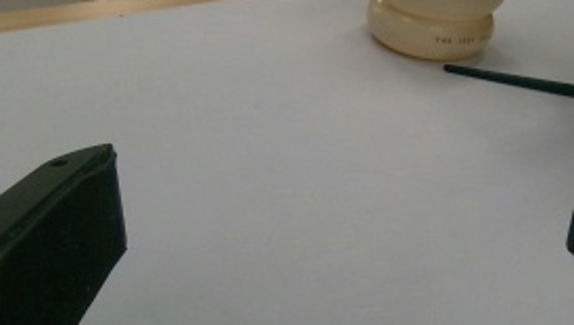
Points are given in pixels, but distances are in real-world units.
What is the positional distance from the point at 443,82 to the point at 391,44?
0.174 ft

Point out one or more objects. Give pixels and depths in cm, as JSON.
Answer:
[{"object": "brush", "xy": [545, 86], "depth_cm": 32.4}]

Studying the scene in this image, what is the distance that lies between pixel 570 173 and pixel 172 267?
0.223m

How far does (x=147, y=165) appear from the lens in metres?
0.241

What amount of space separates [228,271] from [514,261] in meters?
0.129

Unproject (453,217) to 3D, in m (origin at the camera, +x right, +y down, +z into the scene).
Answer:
(0.083, 0.027, 0.223)

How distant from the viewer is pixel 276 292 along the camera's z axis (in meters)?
0.186

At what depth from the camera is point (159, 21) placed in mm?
384

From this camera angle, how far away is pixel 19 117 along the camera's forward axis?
10.50 inches

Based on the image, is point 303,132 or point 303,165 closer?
point 303,165

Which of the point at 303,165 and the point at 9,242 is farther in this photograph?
the point at 303,165

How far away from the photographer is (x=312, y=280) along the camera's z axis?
19.1cm

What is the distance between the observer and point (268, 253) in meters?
0.201

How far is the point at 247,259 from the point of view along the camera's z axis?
19.8 centimetres

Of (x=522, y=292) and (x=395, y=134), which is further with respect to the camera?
(x=395, y=134)

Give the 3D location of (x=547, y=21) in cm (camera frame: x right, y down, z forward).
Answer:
(25.4, -13.7, 43.1)

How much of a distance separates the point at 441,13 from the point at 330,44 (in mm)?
88

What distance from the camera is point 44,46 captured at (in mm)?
336
